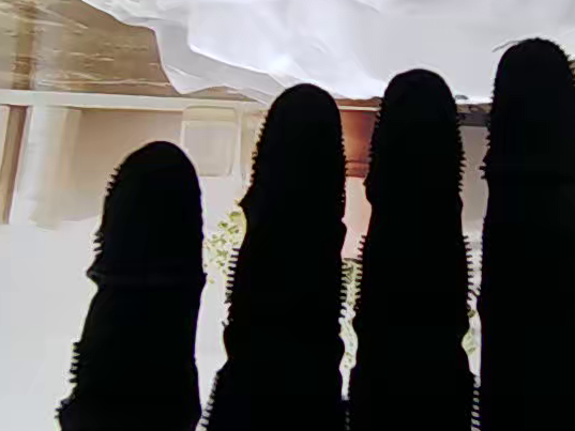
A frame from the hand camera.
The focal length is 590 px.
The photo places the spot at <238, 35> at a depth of 195 mm.
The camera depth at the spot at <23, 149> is 795 mm.
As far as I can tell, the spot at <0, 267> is 797 mm from the camera.
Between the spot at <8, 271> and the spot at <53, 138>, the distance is 169 mm.
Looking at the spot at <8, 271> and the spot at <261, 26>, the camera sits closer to the spot at <261, 26>.
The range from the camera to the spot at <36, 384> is 767 mm.
